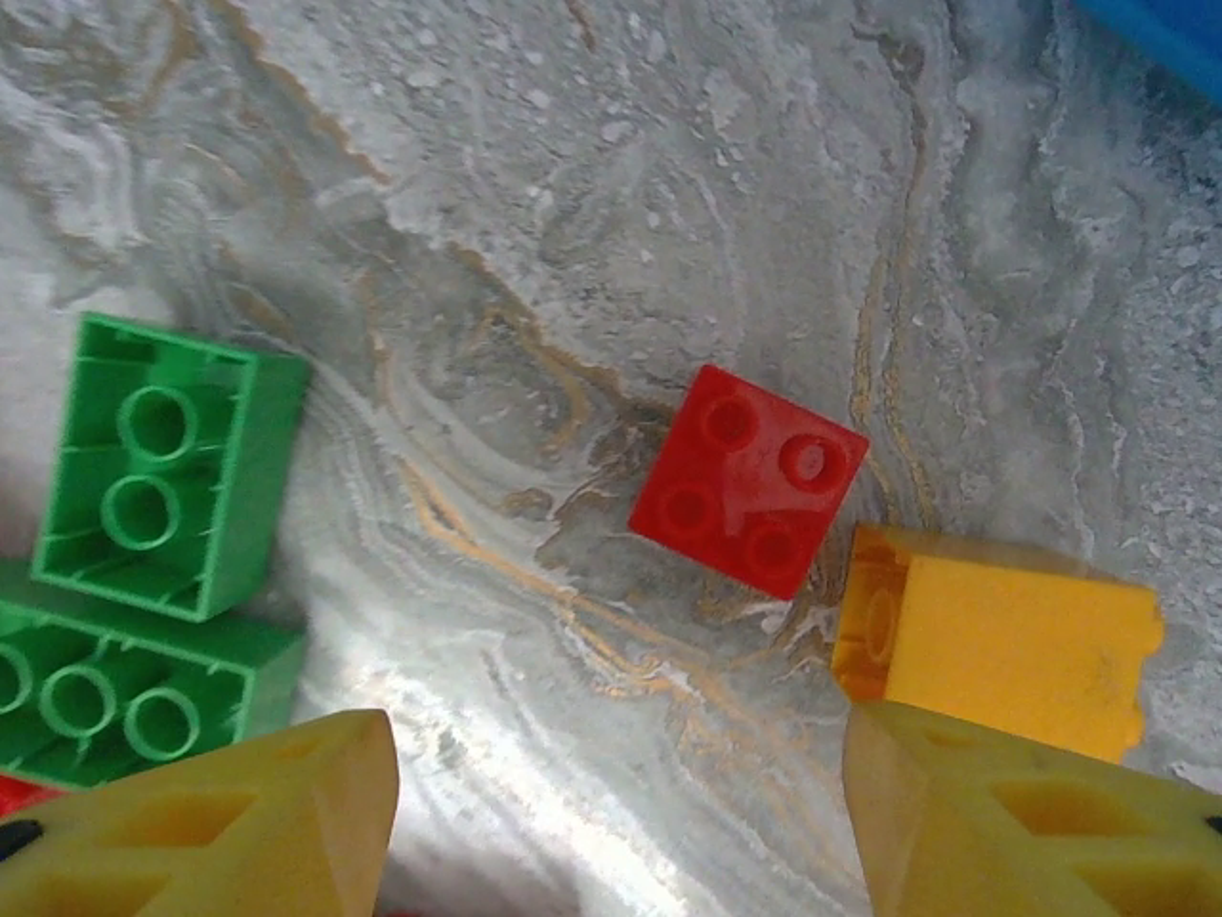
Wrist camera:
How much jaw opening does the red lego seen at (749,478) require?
A grasp on the red lego seen at (749,478) requires a jaw opening of about 1.2 inches.

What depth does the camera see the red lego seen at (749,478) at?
Looking through the camera, the red lego seen at (749,478) is about 5.0 inches away.

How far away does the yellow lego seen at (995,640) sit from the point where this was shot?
From the lens, the yellow lego seen at (995,640) is about 4.5 inches away.

